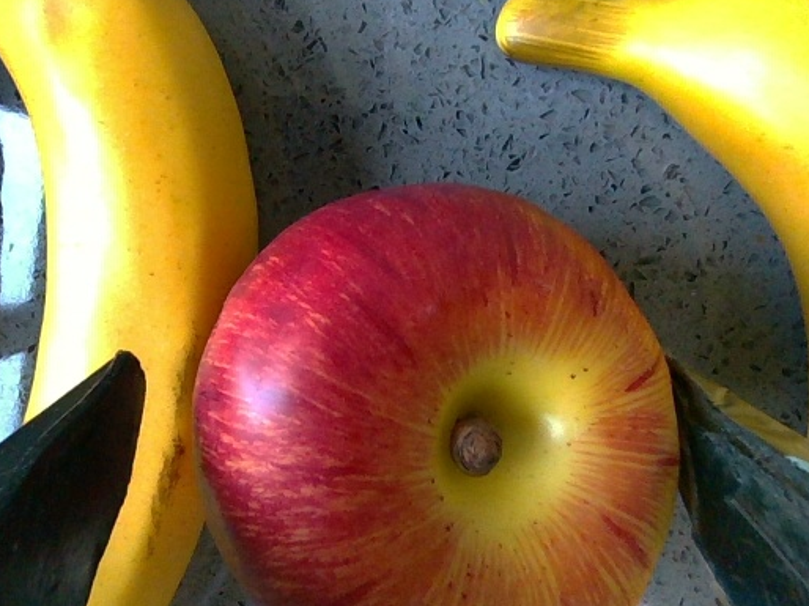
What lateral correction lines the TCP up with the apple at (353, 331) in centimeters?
0.7 centimeters left, approximately.
